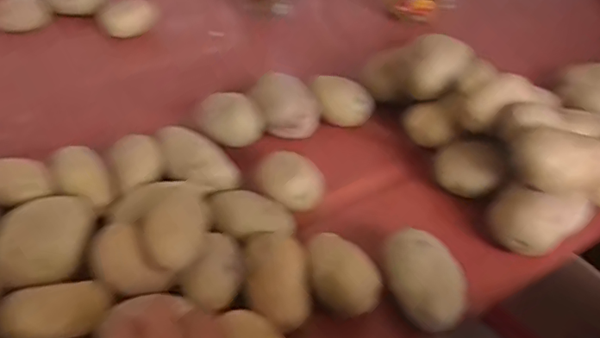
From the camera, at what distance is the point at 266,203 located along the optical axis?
492mm

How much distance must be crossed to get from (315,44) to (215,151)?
29.0 centimetres

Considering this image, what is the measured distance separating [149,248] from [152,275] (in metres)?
0.020

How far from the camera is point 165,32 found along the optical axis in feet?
2.427

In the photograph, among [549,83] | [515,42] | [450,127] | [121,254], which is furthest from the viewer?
[515,42]

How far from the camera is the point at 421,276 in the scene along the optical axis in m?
0.433

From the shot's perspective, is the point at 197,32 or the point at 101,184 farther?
the point at 197,32

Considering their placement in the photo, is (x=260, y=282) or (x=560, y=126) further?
(x=560, y=126)

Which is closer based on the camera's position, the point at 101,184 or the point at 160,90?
the point at 101,184

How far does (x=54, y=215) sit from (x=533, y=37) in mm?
877

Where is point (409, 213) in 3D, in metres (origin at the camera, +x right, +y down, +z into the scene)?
(0.113, 0.046, 0.569)

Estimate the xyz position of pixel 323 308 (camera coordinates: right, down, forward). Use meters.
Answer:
(0.018, 0.108, 0.429)

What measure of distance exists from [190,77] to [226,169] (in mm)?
257

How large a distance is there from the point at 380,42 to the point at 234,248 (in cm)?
40.5

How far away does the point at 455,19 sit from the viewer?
3.864ft

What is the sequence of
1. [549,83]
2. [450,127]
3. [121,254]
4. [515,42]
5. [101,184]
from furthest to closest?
[515,42] > [549,83] > [450,127] > [101,184] > [121,254]

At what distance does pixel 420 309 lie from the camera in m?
0.423

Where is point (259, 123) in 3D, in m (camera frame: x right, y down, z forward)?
(-0.040, -0.045, 0.551)

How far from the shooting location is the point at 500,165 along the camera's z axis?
19.86 inches

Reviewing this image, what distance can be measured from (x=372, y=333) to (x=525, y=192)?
0.186m

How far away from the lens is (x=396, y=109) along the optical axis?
0.613 meters

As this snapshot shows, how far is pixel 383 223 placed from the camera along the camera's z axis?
590mm

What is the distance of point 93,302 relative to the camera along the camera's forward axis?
39.2cm
